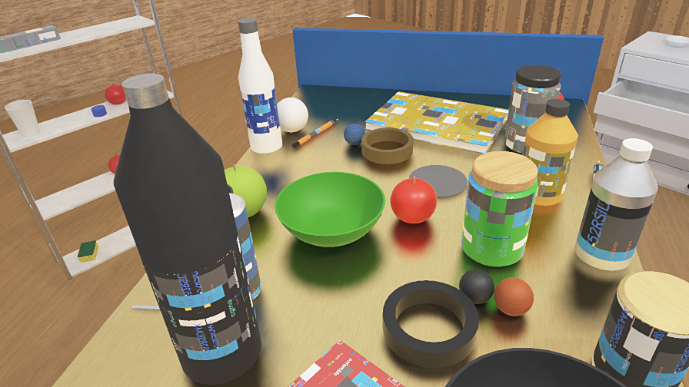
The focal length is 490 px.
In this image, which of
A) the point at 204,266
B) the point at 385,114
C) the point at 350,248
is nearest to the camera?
the point at 204,266

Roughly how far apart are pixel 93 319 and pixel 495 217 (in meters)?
1.692

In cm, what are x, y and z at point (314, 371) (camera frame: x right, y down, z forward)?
(-2.8, 16.9, 46.8)

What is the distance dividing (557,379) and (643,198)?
243 mm

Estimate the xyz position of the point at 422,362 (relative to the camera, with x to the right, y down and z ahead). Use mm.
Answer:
(81, 174, 507)

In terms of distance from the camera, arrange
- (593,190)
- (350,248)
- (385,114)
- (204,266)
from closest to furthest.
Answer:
(204,266), (593,190), (350,248), (385,114)

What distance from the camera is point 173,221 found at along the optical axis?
0.388 meters

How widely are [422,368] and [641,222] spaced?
0.312m

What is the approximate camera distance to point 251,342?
1.670 ft

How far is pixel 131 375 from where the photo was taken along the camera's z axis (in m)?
0.520

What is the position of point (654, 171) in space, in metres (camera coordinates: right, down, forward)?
(1.453, -0.103, 2.303)

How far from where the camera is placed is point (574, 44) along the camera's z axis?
98.3cm

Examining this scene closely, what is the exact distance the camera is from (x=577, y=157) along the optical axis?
2.754 ft

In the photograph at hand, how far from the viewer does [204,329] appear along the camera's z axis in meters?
0.459

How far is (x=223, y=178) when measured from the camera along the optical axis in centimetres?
41.6

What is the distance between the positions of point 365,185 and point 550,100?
0.929 ft

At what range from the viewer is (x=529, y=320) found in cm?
55.5

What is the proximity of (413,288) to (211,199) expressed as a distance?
276mm

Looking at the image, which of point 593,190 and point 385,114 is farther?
point 385,114

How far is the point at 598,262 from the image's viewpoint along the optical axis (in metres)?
0.614

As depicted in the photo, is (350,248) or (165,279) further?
(350,248)

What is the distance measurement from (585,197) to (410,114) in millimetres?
366

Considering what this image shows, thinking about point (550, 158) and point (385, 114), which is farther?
point (385, 114)
